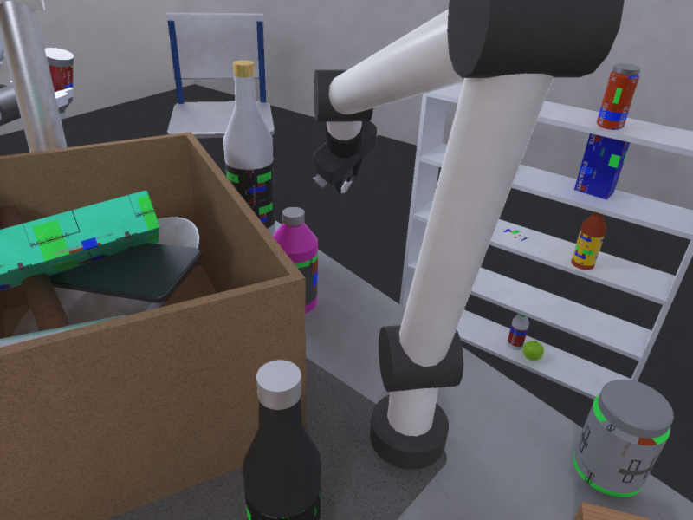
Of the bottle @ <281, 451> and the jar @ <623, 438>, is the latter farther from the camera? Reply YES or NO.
YES
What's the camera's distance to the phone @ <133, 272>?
Somewhere near 56.2 cm.
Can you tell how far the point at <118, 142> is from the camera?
The point at <118, 142> sits about 74.8 cm away.
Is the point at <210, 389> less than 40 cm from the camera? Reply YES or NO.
NO
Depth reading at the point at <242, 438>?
The depth is 56.4 cm.
